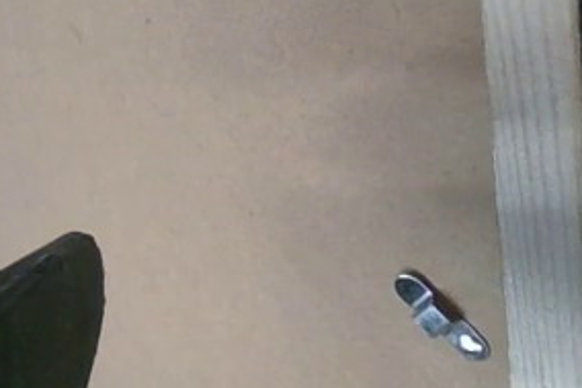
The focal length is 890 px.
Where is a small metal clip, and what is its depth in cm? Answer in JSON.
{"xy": [437, 319], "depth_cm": 17.9}
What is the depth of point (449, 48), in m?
0.15
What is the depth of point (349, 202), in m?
0.18
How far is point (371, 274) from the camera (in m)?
0.18
